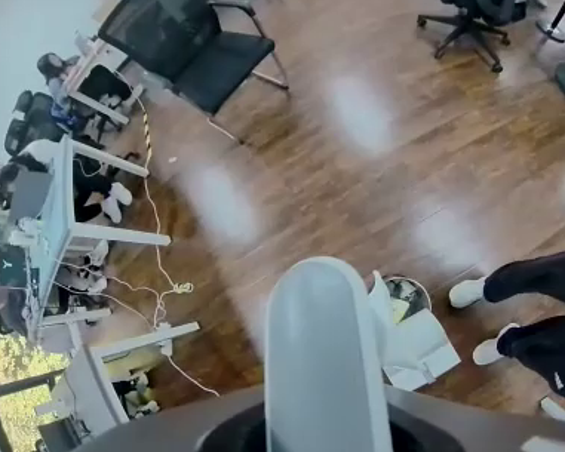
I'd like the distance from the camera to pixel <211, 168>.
154.6 centimeters

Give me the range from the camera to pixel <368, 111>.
118.6 centimeters

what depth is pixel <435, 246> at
91.9 centimeters

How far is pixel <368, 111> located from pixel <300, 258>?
92.0 centimeters

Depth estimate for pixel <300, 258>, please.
117.8 centimeters

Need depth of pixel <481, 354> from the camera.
68.4 centimeters

